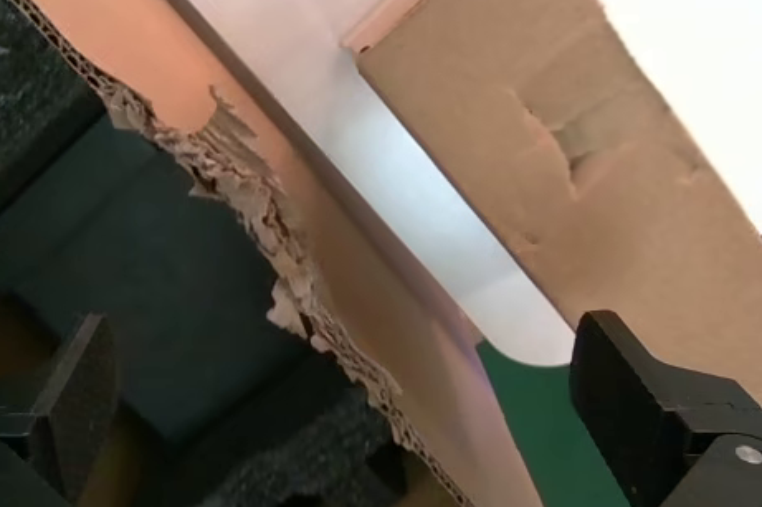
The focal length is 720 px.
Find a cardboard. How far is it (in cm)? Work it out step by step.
Location: (506, 78)
Opposite edges: (534, 281), (705, 160)
Size in the image = sqrt((705 - 534)^2 + (281 - 160)^2) = 209 px
True size ≈ 4.8 cm
Distance from the camera = focal length * true size / size in the image = 720 * 4.8 / 209 = 16.5 cm
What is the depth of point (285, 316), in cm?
23.4
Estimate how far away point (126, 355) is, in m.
0.517
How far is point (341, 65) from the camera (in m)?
0.392
